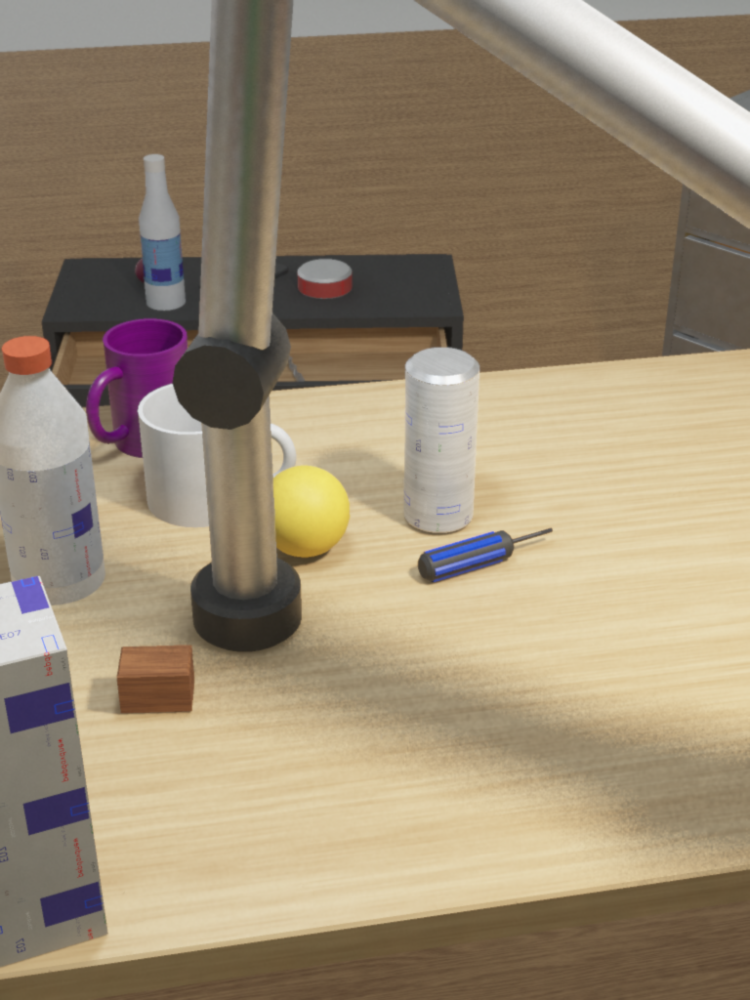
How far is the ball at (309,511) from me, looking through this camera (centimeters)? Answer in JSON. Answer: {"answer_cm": 102.8}
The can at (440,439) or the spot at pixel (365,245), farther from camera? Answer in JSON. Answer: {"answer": "spot at pixel (365,245)"}
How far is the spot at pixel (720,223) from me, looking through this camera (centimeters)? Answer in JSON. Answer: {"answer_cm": 206.7}
